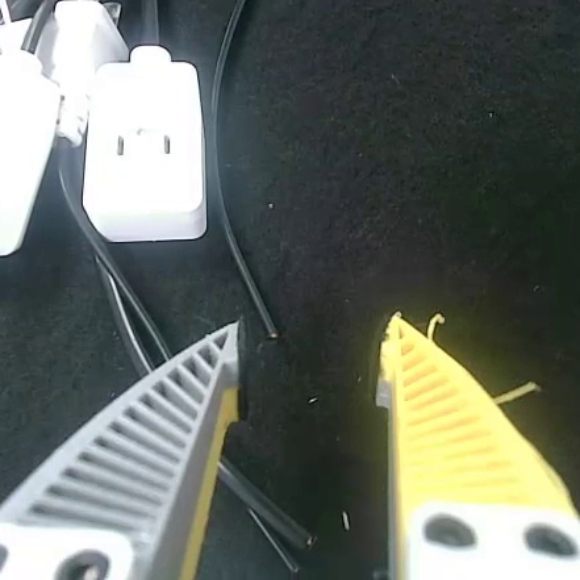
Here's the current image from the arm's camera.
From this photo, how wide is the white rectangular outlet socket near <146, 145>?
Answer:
0.031 m
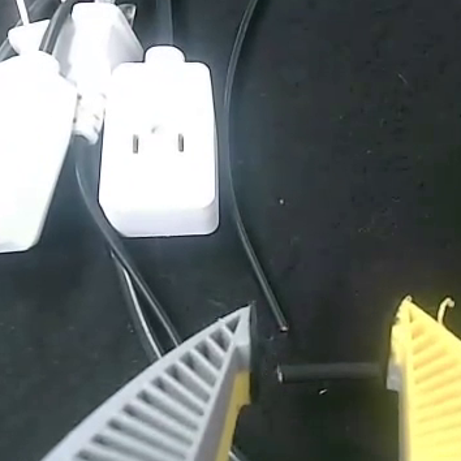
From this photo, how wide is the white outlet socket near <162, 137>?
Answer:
0.031 m
